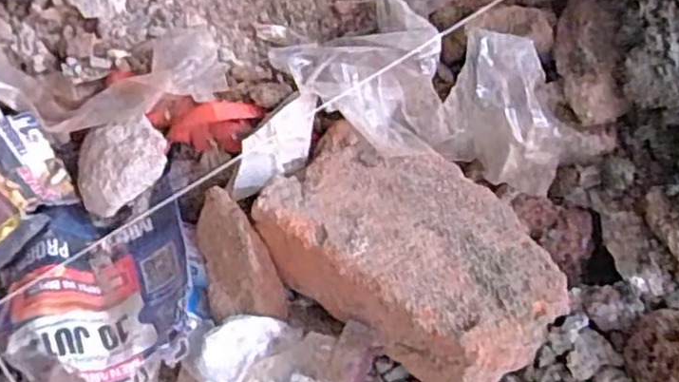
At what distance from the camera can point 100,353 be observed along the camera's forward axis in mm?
284

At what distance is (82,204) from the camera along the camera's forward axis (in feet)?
1.077

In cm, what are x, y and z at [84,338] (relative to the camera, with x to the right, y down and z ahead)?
(-10.3, 6.0, 28.5)

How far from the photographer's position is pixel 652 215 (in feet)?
1.000

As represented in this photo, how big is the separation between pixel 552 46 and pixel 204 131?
0.569 feet

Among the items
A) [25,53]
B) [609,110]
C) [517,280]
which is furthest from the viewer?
[25,53]

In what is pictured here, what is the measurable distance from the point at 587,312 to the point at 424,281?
0.075 m

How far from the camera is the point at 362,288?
11.09 inches

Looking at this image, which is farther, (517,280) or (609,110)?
(609,110)

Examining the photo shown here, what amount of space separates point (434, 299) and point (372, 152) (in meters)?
0.076

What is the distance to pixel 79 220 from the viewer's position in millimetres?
328

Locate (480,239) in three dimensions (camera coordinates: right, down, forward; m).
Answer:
(0.060, 0.021, 0.298)

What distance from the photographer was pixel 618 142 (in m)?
0.330

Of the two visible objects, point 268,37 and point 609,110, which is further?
point 268,37

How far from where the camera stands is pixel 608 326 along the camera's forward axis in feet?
0.982

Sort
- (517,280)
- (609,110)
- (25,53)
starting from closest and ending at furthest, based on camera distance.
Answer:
(517,280), (609,110), (25,53)

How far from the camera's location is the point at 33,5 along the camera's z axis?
14.27 inches

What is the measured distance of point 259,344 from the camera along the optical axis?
29.6cm

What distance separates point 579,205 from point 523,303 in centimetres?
7.8

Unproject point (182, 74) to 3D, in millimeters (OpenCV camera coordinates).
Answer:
(-70, -52, 323)

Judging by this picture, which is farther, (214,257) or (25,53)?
(25,53)

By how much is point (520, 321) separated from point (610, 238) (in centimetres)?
7.3

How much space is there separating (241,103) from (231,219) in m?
0.065
